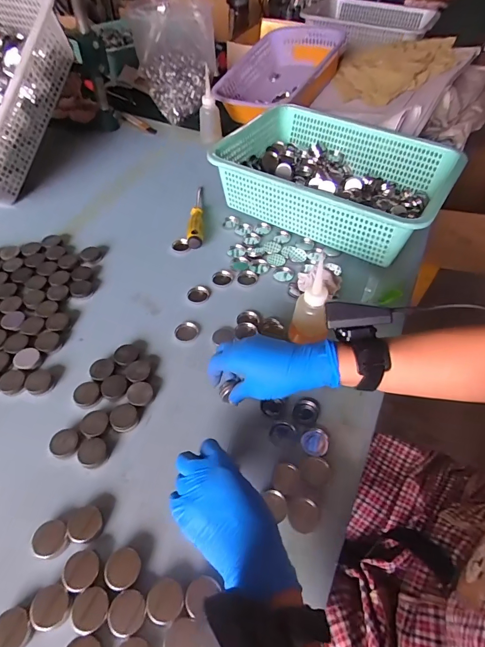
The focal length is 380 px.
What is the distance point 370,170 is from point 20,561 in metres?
0.861

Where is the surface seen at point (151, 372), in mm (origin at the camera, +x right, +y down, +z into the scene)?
(-124, 67, 511)

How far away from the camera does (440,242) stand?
3.817ft

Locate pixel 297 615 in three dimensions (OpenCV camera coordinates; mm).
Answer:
(40, 215, 278)

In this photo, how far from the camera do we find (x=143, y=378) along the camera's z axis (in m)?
0.499

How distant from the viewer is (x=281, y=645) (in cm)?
25.8

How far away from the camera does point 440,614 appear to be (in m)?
0.351

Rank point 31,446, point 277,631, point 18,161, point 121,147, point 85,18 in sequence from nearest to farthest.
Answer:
point 277,631
point 31,446
point 18,161
point 85,18
point 121,147

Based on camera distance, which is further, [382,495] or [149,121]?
[149,121]

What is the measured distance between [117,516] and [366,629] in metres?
0.281

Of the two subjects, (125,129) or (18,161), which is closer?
(18,161)

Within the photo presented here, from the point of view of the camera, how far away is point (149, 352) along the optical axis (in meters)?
0.543

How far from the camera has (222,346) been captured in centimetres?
46.0

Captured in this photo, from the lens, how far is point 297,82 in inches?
44.50

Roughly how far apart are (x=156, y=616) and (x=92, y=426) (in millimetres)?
210

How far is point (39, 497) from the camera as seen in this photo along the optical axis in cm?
42.0

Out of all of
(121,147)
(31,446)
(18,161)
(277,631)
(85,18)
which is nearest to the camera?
(277,631)

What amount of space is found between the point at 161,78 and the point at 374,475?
1062mm

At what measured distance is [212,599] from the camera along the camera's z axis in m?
0.262

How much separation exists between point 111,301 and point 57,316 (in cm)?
8.2

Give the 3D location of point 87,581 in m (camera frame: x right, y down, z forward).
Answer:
(-0.148, 0.247, 0.361)

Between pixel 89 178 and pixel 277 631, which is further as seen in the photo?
pixel 89 178

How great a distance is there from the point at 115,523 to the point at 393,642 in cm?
30.6
